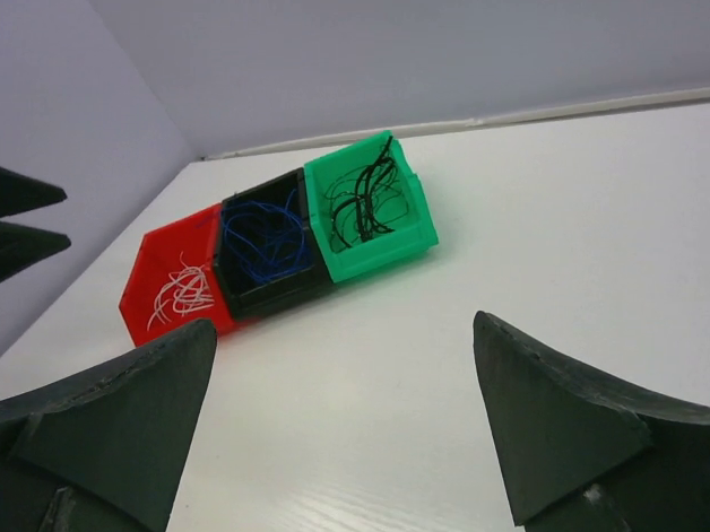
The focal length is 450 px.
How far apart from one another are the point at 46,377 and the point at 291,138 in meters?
0.547

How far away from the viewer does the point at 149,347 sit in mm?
112

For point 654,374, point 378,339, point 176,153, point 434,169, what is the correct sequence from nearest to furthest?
point 654,374, point 378,339, point 434,169, point 176,153

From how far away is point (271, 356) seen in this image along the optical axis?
46.3cm

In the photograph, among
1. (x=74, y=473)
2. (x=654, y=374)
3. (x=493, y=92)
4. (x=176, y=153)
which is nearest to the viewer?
(x=74, y=473)

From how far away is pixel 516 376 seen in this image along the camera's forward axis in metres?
0.109

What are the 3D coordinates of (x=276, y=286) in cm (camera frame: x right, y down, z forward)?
(-8.4, 2.2, 48.0)

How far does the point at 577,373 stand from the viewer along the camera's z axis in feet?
0.301

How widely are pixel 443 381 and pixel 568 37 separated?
461 mm

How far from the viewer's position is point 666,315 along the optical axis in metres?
0.341

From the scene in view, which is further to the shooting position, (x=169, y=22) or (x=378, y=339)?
(x=169, y=22)

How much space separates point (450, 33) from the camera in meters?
0.600

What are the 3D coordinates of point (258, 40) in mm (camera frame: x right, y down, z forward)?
(-157, -366, 721)

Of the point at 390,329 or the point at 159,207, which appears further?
the point at 159,207

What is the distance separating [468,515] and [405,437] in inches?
2.87

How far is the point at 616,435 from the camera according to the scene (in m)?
0.066

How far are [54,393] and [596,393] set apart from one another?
10.1 cm

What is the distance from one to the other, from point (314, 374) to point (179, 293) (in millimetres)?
227

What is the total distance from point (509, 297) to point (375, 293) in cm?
13.6

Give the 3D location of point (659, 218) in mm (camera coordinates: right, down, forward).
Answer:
(282, -44, 407)

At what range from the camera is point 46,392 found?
0.086 meters

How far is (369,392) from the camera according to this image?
39.1cm

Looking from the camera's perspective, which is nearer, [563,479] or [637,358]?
[563,479]
